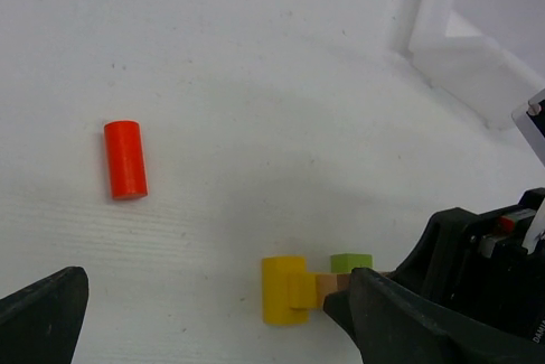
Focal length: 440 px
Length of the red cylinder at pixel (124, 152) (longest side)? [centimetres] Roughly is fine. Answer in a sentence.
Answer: That's around 5 cm.
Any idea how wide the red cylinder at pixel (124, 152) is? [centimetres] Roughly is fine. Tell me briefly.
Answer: 2 cm, roughly.
